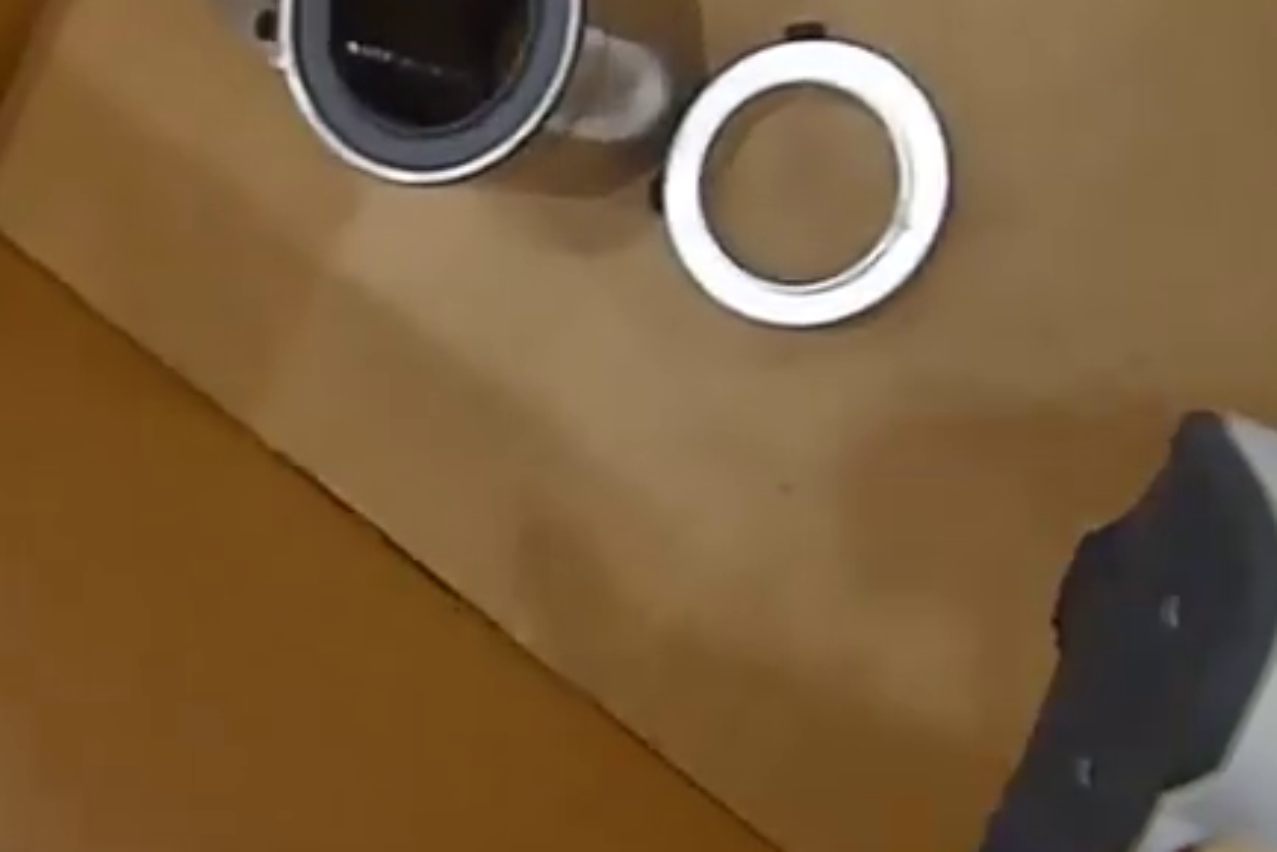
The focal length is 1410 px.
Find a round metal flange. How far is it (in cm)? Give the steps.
Position in the image: (803, 63)
Edges: (701, 288), (912, 78)
Size in pixels = √((912 − 701)² + (288 − 78)²) = 298 px
Physical size ≈ 5.2 cm
Depth = focal length × physical size / size in pixels = 1410 × 5.2 / 298 = 24.6 cm
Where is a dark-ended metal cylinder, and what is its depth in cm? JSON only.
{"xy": [461, 22], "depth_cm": 23.1}
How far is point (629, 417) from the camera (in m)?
0.28
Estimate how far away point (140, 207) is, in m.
0.33
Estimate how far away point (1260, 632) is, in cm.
8.2
